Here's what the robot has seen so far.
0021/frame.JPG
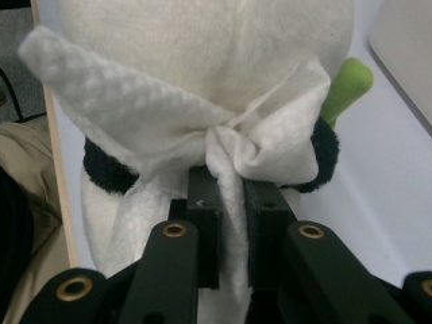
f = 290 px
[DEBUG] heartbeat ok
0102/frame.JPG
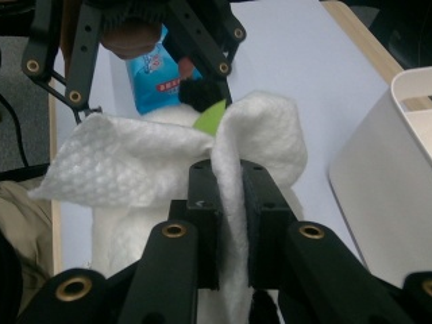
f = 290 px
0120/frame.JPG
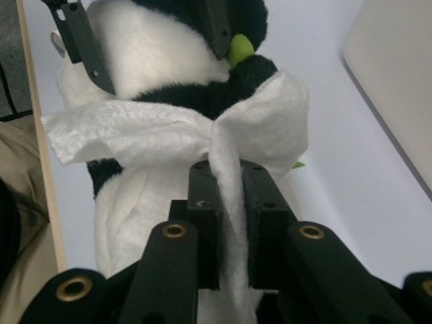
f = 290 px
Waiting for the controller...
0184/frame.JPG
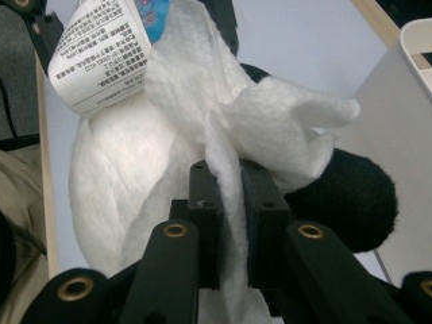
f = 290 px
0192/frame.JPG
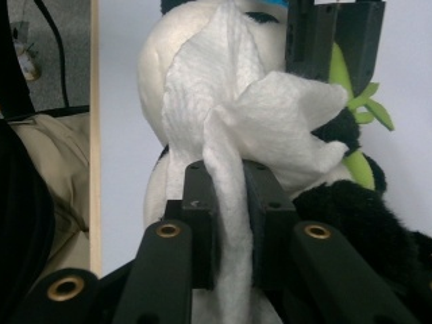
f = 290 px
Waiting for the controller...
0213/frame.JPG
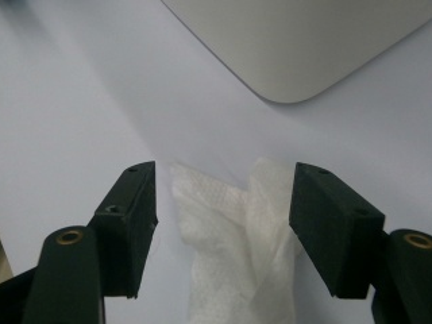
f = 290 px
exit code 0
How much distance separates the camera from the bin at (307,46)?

232 millimetres.

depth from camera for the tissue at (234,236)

180 millimetres.

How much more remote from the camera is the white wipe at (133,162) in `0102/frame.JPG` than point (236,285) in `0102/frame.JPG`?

28 millimetres.

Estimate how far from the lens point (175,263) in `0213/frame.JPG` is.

180 millimetres.

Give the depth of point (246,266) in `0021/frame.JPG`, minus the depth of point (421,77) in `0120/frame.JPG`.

-154 millimetres.

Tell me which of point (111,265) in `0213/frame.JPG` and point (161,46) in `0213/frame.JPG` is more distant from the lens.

Point (161,46) in `0213/frame.JPG`.

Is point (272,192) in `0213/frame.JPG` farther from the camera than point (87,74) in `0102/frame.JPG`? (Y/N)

Y.

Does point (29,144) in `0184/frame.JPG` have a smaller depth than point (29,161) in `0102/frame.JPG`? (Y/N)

Y.

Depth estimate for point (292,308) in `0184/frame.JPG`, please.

70 millimetres.

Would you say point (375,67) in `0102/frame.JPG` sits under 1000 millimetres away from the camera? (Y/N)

Y.

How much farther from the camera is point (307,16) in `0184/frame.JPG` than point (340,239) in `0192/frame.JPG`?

418 millimetres.

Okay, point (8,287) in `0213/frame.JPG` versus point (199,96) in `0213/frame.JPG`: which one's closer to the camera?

Point (8,287) in `0213/frame.JPG`.

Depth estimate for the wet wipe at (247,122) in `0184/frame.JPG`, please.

92 millimetres.

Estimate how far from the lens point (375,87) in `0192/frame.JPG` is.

148 millimetres.

